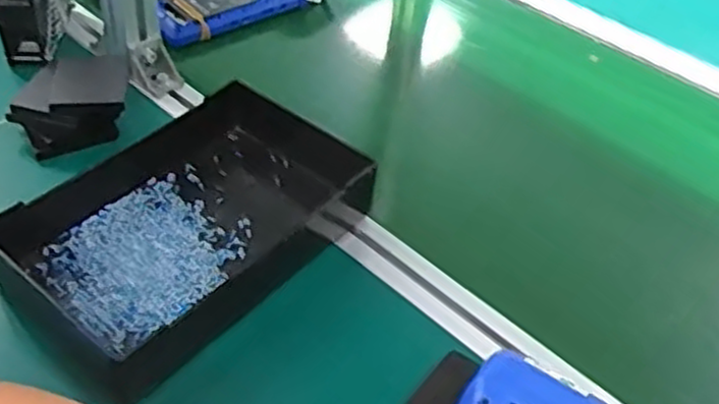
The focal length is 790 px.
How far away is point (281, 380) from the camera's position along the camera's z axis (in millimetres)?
538

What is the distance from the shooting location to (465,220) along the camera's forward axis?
126.4 cm

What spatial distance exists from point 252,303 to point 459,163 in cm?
72.6

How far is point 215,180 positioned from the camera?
0.644 meters

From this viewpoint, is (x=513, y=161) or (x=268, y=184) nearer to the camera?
(x=268, y=184)

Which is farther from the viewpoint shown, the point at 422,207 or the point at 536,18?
the point at 422,207

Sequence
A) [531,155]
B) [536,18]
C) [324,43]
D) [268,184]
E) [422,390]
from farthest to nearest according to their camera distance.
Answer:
[531,155] > [536,18] > [324,43] > [268,184] > [422,390]

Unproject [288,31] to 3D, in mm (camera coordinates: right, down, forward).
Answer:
(-83, -200, 912)

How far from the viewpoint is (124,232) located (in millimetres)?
594

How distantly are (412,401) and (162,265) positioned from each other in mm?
206

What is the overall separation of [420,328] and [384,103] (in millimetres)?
622

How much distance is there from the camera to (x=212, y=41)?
2.736 feet

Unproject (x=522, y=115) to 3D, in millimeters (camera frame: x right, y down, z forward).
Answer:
(245, -131, 1207)

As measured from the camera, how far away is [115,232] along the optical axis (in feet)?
1.943

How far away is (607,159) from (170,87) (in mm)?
727

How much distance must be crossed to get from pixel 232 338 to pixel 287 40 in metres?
0.475

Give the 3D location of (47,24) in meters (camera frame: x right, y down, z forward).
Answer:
(-0.306, -0.174, 0.746)

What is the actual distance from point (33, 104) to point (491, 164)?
778 millimetres

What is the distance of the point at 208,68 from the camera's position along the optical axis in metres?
0.869

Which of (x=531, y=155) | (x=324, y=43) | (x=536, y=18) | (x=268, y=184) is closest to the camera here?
(x=268, y=184)

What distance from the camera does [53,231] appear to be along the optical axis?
1.881 ft

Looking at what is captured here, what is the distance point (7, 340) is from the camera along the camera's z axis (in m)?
0.545

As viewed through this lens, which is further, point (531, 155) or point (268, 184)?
point (531, 155)
